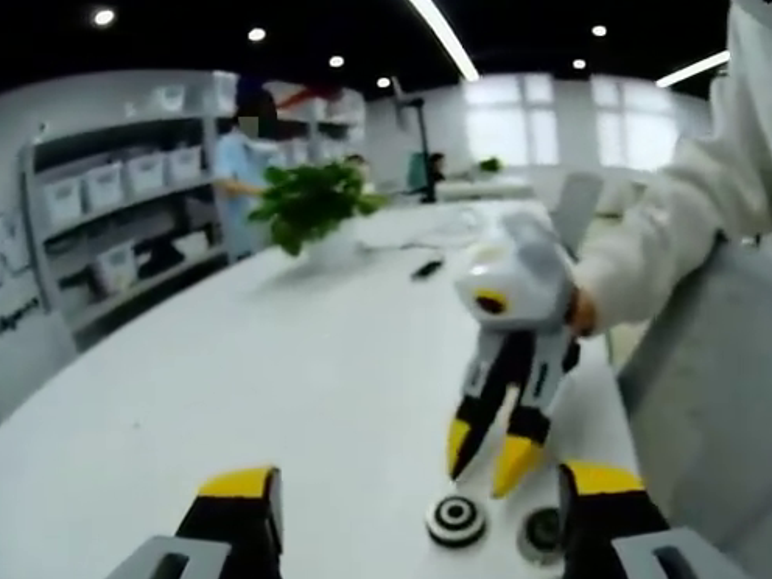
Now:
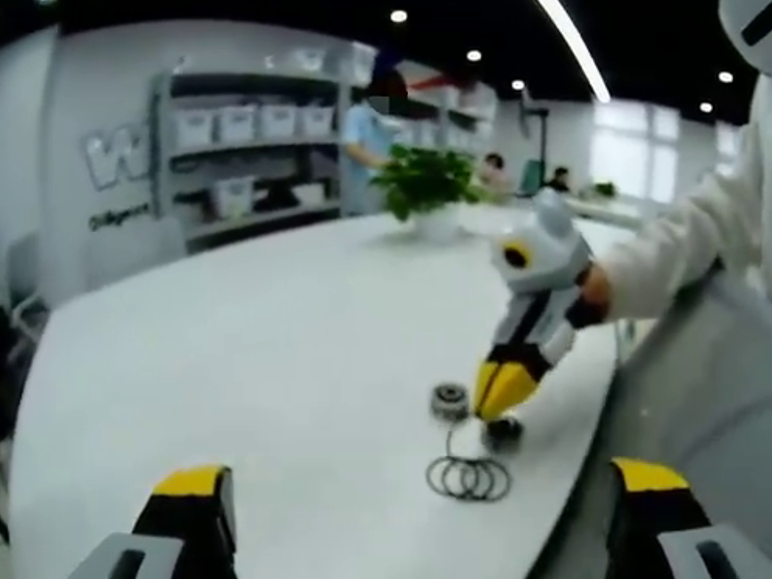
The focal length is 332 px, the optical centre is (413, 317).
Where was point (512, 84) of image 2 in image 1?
[378, 83]
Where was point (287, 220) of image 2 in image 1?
[176, 280]
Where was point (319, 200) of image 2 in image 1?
[203, 249]
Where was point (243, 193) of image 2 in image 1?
[126, 261]
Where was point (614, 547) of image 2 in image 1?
on the gripper
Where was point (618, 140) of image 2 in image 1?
[493, 114]
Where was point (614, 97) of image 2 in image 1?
[483, 74]
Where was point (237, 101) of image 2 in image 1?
[101, 161]
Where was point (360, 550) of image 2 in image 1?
out of view
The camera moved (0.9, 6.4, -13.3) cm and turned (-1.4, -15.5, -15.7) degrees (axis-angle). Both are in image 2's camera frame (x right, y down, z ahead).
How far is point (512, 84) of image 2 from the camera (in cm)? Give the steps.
In image 1: (378, 83)
Lens distortion: too large to triangulate
Depth by eye: about 425.7 cm
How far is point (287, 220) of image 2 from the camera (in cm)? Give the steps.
In image 1: (176, 280)
Lens distortion: too large to triangulate
Depth by eye: about 268.3 cm
